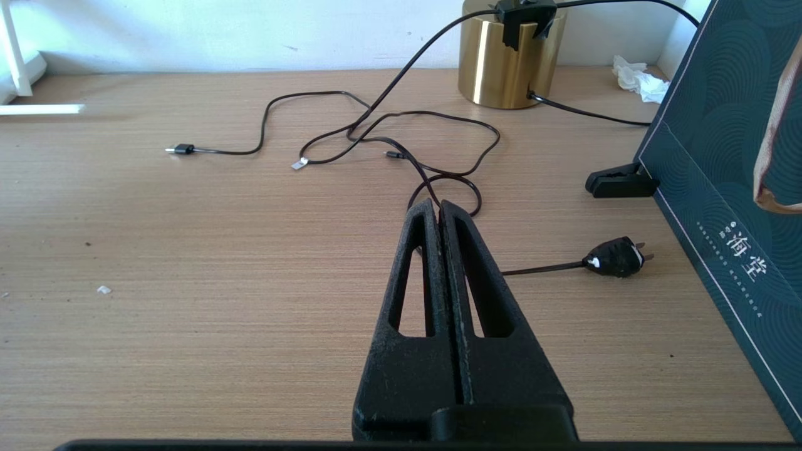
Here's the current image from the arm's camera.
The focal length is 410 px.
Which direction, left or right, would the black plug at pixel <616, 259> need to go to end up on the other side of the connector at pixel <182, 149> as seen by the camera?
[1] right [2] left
2

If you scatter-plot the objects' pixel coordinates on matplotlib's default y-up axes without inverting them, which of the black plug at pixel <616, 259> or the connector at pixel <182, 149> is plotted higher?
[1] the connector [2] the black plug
2

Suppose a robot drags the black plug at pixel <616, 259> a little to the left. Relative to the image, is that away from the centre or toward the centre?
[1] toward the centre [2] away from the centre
1

